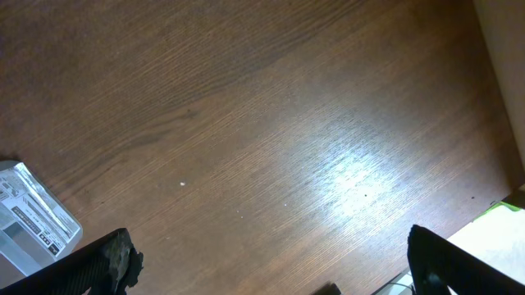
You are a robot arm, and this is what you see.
the container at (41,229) z distance from camera: 242 mm
the container left/right of gripper: Left
